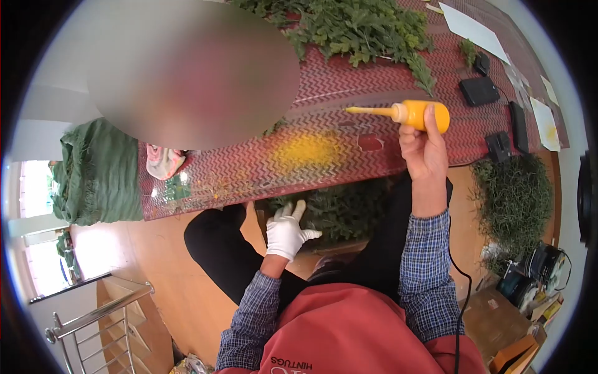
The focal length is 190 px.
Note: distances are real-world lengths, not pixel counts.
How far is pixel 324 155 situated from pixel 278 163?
0.332 ft

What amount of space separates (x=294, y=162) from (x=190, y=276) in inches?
41.24

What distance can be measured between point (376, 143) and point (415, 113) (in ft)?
0.484

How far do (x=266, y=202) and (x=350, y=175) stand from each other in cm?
39.5

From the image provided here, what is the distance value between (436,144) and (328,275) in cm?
48.2

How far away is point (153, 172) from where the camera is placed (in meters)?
0.507

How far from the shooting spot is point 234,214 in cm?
52.6

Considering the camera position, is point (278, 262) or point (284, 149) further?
point (284, 149)

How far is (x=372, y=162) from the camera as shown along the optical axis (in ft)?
1.244

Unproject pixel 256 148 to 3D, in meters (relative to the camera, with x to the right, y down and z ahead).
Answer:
(-0.105, -0.115, 0.426)

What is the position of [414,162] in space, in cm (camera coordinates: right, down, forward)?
(16.8, -5.3, 24.6)

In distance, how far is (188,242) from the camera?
399mm

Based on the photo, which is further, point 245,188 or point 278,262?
point 245,188

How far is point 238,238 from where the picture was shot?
49.3 cm

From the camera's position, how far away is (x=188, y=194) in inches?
18.75

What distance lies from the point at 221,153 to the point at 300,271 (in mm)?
560

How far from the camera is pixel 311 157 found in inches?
15.90

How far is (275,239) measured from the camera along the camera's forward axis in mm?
406

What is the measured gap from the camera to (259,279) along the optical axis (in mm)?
364

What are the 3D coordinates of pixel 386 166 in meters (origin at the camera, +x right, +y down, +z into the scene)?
(0.179, -0.068, 0.374)
